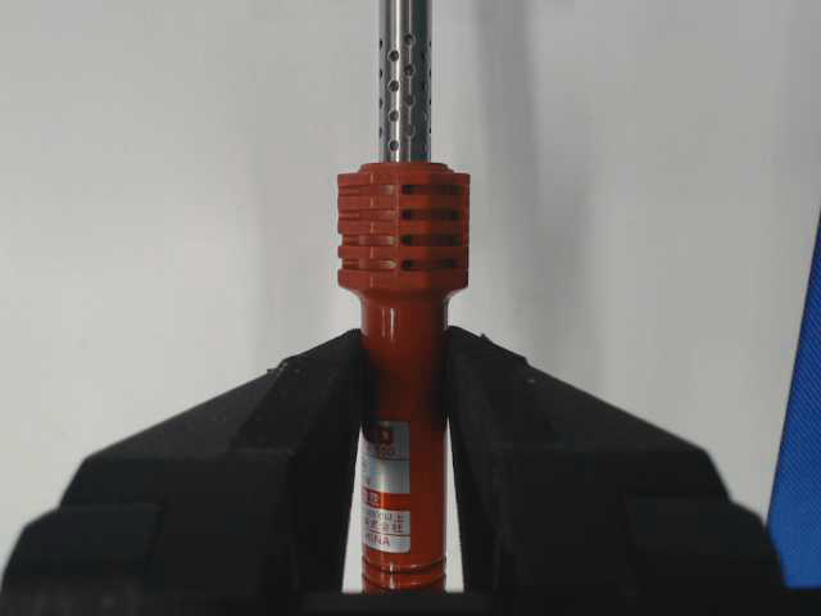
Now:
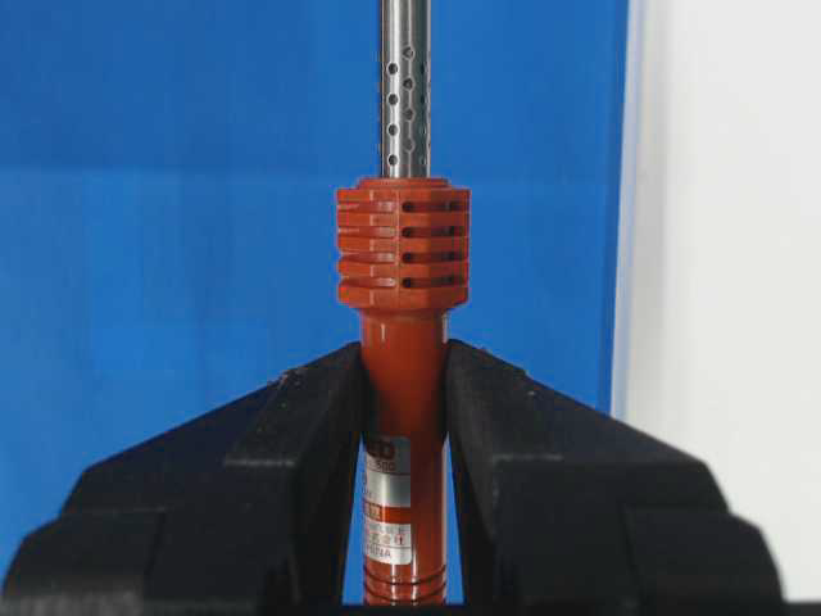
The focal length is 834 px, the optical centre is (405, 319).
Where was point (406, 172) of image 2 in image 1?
moved
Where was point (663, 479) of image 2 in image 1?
on the gripper
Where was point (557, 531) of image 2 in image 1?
on the gripper
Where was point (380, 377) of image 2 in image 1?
moved
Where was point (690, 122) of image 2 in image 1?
out of view
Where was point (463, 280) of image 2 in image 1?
moved
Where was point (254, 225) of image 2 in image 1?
out of view
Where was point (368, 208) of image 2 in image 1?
moved
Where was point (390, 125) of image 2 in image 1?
moved
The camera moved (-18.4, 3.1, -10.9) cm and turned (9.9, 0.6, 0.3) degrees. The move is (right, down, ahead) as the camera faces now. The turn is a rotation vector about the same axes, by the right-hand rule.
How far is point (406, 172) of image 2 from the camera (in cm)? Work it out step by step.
Match in image 1: it moved, so can't triangulate
Depth by eye ~ 14.9 cm
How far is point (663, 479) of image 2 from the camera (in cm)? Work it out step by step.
Match in image 1: it moves with the camera, so can't triangulate
Depth by eye ~ 7.9 cm
